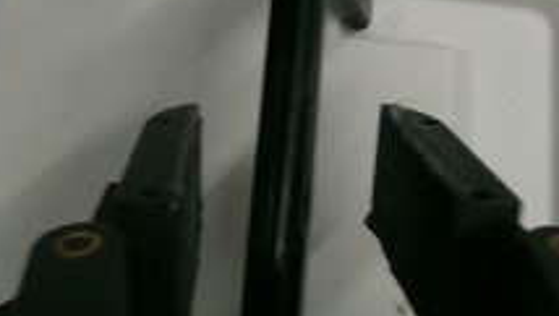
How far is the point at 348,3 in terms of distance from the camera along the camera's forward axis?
0.404 feet

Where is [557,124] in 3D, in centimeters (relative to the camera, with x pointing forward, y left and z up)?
(13.9, -6.6, 0.8)

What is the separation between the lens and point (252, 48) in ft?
0.429

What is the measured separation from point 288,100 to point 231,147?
1.67 inches

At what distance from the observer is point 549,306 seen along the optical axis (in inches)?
2.50

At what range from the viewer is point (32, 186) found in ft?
0.403

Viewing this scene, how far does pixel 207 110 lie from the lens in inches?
5.06

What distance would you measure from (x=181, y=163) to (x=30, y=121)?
0.062 meters

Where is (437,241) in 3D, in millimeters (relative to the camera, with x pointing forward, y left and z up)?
(79, -21, -11)

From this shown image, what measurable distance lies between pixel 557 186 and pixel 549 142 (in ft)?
0.035

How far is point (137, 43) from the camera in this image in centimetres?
12.8

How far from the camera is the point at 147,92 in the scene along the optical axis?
0.127 meters

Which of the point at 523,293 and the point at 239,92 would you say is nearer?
the point at 523,293

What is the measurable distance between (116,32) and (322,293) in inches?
2.96

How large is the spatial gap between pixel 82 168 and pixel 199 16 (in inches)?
1.73

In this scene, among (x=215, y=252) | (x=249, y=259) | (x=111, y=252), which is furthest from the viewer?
(x=215, y=252)

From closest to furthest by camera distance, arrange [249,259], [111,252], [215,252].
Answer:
[111,252] < [249,259] < [215,252]

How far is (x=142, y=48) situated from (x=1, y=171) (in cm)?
4.2

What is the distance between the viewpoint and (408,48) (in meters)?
0.136

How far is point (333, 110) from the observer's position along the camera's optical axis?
13.1 centimetres

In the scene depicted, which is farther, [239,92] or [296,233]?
[239,92]

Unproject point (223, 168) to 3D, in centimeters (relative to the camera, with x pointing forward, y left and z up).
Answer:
(12.8, 1.3, -0.2)

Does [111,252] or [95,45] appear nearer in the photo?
[111,252]
